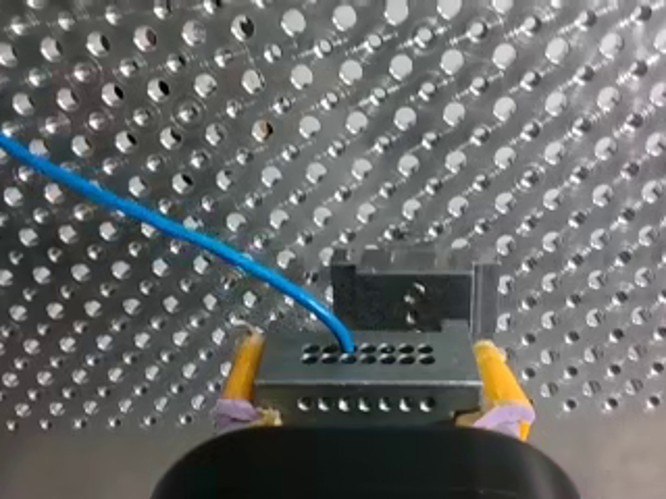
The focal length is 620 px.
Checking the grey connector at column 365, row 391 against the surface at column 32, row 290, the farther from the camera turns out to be the surface at column 32, row 290.
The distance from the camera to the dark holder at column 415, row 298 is 162 millimetres.
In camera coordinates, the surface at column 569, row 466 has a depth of 322 millimetres.
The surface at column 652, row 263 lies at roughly 270 millimetres from the camera.
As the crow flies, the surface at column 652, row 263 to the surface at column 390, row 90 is 137 millimetres.
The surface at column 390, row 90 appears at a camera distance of 253 millimetres.
